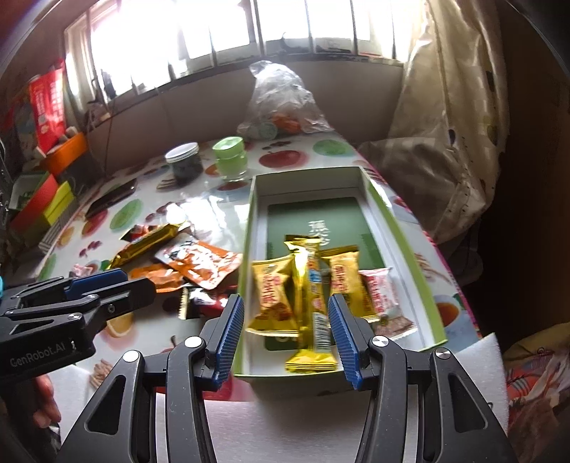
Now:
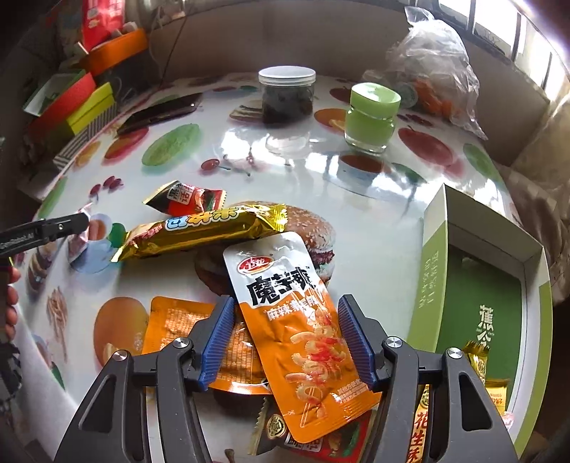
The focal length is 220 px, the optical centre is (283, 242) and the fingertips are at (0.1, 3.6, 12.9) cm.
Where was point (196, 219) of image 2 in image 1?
[145, 235]
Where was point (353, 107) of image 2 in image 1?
[219, 157]
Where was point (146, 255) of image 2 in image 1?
[125, 262]
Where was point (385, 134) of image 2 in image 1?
[240, 164]
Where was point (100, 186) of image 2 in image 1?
[86, 249]
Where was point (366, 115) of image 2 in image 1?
[224, 159]
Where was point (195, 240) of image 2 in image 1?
[147, 246]
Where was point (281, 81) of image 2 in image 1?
[178, 157]
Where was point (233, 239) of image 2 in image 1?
[164, 240]
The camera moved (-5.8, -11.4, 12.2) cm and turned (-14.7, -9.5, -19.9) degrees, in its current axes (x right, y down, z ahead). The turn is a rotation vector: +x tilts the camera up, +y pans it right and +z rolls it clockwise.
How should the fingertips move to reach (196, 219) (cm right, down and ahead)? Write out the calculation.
Same point in image 1: (145, 235)
Lens distortion: too large to triangulate
Depth ≈ 13.4 cm
Right of the camera ≈ -5.7 cm
Down from the camera ≈ -1.5 cm
Offset = (right, down, depth) − fingertips = (-5.7, -1.5, 13.4) − (0.1, 3.6, 12.9) = (-5.8, -5.1, 0.5) cm
Between the fingers? no
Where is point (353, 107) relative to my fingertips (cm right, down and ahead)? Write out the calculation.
Same point in image 1: (219, 157)
Lens distortion: too large to triangulate
Depth ≈ 18.0 cm
Right of the camera ≈ 6.9 cm
Down from the camera ≈ -13.4 cm
Offset = (right, down, depth) − fingertips = (6.9, -13.4, 18.0) − (0.1, 3.6, 12.9) = (6.8, -17.0, 5.1) cm
Between the fingers? no
